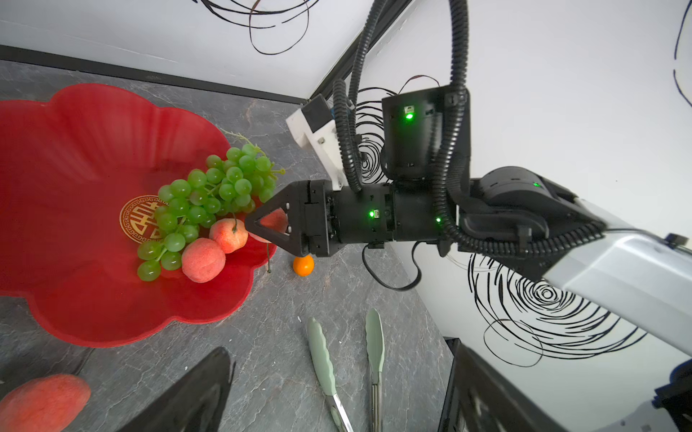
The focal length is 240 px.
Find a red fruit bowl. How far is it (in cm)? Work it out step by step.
Pixel: (94, 147)
Endpoints: (133, 93), (133, 341)
Apparent span = 341 − 93 = 248 px
Real span ≈ 24.6 cm
Depth = focal length × real span ÷ apparent span = 240 × 24.6 ÷ 248 = 23.8 cm
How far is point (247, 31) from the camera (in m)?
0.414
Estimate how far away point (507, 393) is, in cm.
6.6
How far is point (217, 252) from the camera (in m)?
0.266
